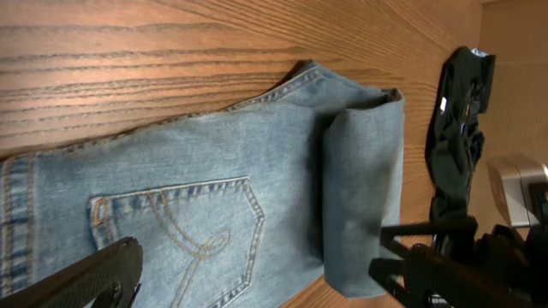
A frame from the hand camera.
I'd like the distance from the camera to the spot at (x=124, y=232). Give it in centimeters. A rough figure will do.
16 cm

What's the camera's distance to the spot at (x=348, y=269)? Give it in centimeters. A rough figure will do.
28 cm

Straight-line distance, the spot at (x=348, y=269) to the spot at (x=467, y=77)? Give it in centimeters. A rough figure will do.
65 cm

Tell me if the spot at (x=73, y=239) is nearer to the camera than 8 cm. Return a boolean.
False

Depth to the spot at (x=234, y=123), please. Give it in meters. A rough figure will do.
0.22 m

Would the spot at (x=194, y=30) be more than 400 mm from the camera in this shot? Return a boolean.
False

